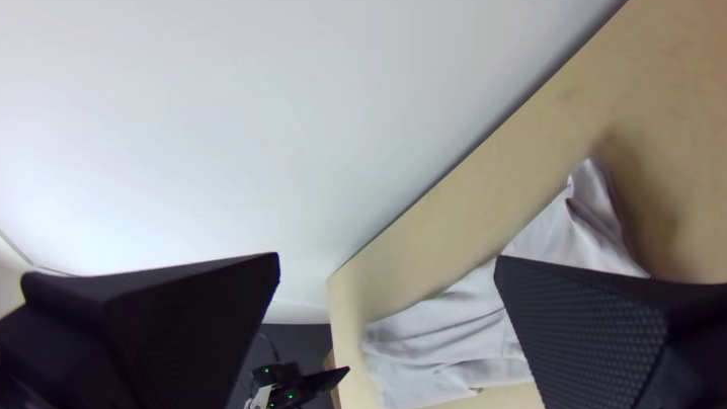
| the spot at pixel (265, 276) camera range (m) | 0.10 |
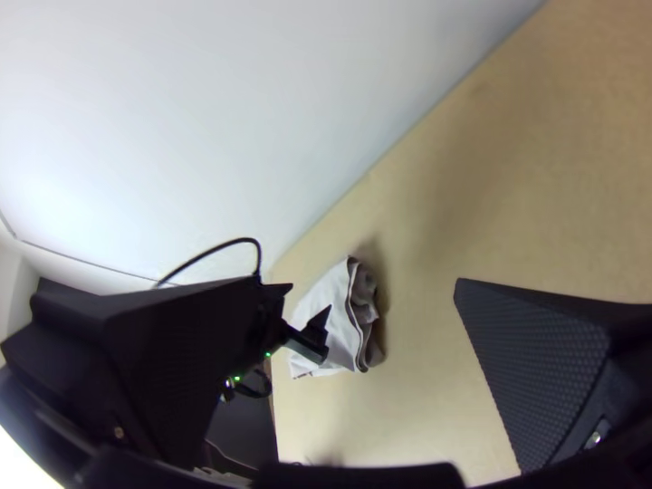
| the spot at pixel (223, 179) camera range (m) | 0.66 |
